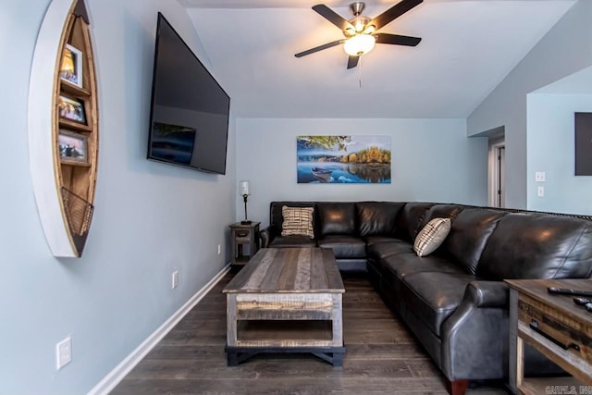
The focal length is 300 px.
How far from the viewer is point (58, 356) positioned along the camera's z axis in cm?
133

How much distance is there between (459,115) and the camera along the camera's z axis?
461 cm

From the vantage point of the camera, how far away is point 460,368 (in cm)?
155

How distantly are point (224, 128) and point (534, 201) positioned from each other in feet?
11.6

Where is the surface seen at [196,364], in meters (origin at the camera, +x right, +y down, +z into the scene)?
(-0.62, 1.03, 1.86)

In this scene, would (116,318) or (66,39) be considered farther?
(116,318)

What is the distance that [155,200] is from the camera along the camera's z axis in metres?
2.15

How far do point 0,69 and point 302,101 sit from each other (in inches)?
137

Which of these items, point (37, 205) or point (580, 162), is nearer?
point (37, 205)

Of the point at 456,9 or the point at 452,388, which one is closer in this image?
the point at 452,388

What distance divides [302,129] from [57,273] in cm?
382

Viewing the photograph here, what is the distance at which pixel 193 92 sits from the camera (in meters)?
2.42

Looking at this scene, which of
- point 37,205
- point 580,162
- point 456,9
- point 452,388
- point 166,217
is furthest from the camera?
point 580,162

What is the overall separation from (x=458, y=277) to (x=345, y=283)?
1.57 meters

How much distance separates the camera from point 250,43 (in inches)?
124

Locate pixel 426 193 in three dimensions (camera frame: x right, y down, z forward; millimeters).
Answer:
(2069, -58, 4762)

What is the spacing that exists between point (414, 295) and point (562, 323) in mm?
846

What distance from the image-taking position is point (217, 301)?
9.49 feet

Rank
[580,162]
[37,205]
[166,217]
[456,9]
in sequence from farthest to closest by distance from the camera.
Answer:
[580,162] → [456,9] → [166,217] → [37,205]

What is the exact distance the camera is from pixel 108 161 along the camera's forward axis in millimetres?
1661

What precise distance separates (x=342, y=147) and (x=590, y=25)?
112 inches

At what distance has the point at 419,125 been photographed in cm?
472

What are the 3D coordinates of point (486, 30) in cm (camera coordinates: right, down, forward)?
(191, -168, 303)
